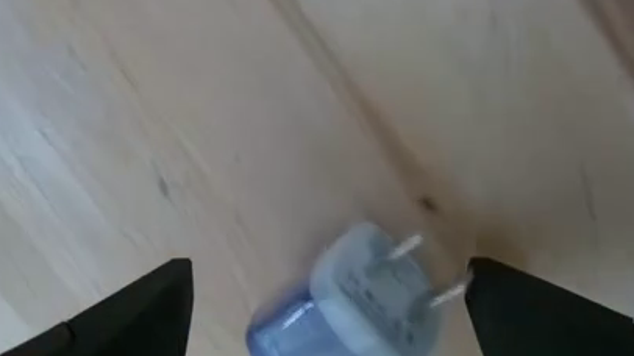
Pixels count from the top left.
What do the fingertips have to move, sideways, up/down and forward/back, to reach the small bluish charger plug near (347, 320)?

0.002 metres right / 0.000 metres down / 0.017 metres back

